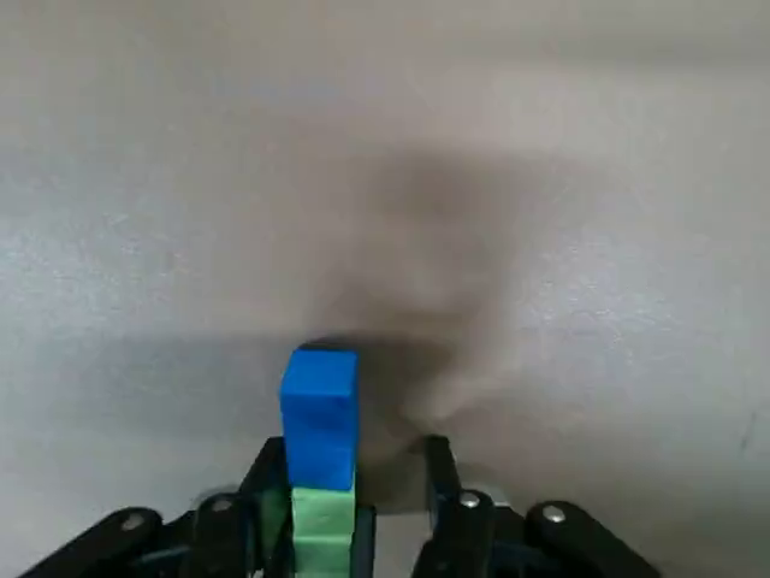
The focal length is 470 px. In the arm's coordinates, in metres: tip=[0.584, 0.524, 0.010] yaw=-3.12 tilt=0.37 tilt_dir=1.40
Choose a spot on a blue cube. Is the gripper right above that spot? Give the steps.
Blue cube: pixel (319, 396)
Where the gripper would land: (361, 454)
Gap right in the picture ~ -0.005 m
Gap up in the picture ~ 0.045 m
Picture right, in the arm's axes = (cos(yaw), sin(yaw)) = (cos(-3.12), sin(-3.12)) = (-1.000, -0.022)
Picture up, in the arm's axes = (-sin(yaw), cos(yaw)) = (0.022, -1.000)
Move = gap right * picture right + gap up * picture up = -0.005 * (-1.000, -0.022) + 0.045 * (0.022, -1.000) = (0.006, -0.045) m
Target = tip + move = (0.584, 0.524) + (0.006, -0.045) = (0.590, 0.479) m
Distance to move = sqrt(0.006**2 + (-0.045)**2) = 0.045 m
Lined up (within 0.02 m)? 0.045 >= 0.02, so no
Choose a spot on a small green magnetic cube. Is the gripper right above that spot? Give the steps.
Small green magnetic cube: pixel (325, 512)
Where the gripper would land: (361, 454)
Gap right in the picture ~ -0.006 m
Gap up in the picture ~ 0.007 m, ignoring height (the point only appears below the landing spot because of the viewpoint)
Picture right, in the arm's axes = (cos(yaw), sin(yaw)) = (cos(-3.12), sin(-3.12)) = (-1.000, -0.022)
Picture up, in the arm's axes = (-sin(yaw), cos(yaw)) = (0.022, -1.000)
Move = gap right * picture right + gap up * picture up = -0.006 * (-1.000, -0.022) + 0.007 * (0.022, -1.000) = (0.006, -0.007) m
Target = tip + move = (0.584, 0.524) + (0.006, -0.007) = (0.590, 0.517) m
Distance to move = sqrt(0.006**2 + (-0.007)**2) = 0.009 m
Lined up (within 0.02 m)? 0.009 < 0.02, so yes
